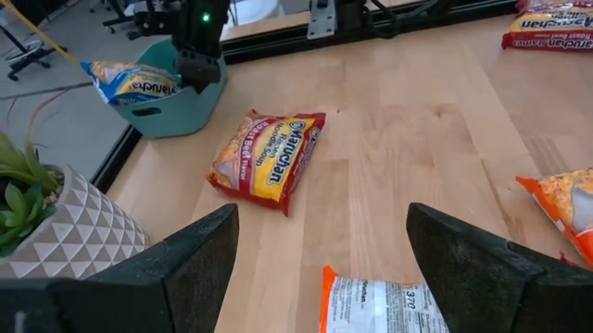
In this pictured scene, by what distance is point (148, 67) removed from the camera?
42.0cm

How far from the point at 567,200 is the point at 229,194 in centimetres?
32.1

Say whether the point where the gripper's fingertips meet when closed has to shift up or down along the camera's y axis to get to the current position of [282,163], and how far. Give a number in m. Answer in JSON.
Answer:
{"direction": "up", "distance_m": 0.026}

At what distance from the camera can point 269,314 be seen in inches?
10.42

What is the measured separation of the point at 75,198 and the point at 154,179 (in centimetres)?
17.2

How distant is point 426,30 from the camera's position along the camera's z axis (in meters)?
0.504

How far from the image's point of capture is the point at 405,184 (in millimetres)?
318

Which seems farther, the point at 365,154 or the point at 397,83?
the point at 397,83

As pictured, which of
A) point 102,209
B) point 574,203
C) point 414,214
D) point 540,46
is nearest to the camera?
point 414,214

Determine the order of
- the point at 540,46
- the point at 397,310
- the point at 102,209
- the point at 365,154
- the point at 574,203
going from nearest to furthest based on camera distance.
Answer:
the point at 397,310, the point at 574,203, the point at 102,209, the point at 365,154, the point at 540,46

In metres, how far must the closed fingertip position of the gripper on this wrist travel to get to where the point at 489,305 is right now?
0.055

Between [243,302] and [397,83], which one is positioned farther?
[397,83]

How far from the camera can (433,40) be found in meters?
0.481

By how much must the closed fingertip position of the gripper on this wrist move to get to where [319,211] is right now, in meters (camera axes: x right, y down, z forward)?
(0.012, 0.026, 0.213)

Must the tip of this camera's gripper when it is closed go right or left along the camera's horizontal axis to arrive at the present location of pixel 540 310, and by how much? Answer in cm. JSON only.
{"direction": "right", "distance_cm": 3.5}

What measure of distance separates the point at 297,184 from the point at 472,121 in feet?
0.717

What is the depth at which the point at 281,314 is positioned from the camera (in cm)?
26.2

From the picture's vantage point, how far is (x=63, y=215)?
237 millimetres

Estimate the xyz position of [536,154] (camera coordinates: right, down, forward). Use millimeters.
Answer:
(243, -16, 304)

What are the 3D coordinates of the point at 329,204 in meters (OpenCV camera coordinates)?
(0.033, 0.038, 0.325)

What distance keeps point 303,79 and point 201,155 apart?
207 millimetres

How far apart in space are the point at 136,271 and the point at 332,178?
0.296 meters

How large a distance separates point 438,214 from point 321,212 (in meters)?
0.229

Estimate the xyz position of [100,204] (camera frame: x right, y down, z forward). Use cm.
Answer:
(-18.6, 3.3, 27.9)

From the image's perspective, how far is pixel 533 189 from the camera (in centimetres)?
26.2

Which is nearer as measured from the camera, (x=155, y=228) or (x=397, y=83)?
(x=155, y=228)

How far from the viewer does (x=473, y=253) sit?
0.239 ft
